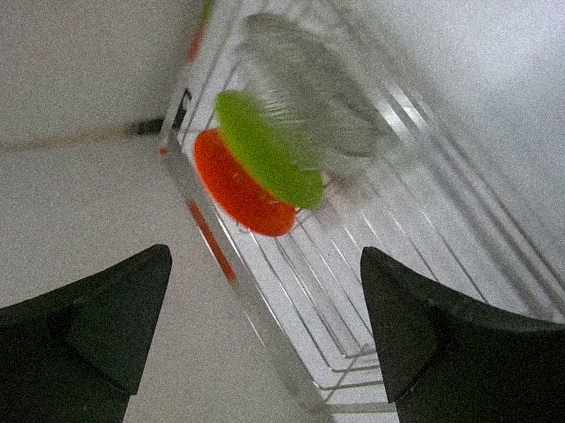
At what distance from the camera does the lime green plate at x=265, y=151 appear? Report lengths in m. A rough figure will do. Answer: Around 0.30 m
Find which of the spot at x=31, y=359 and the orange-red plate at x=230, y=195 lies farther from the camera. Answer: The orange-red plate at x=230, y=195
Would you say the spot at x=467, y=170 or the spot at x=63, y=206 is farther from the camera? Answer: The spot at x=63, y=206
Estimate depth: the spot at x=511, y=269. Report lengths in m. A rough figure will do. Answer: Around 0.30 m
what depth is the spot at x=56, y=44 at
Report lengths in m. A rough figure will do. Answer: Around 0.44 m
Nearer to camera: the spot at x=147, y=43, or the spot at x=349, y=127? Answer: The spot at x=349, y=127
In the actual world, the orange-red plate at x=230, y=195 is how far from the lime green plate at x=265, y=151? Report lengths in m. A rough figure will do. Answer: Around 0.07 m
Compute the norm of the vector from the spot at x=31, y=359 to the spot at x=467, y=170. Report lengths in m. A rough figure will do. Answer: Around 0.32 m
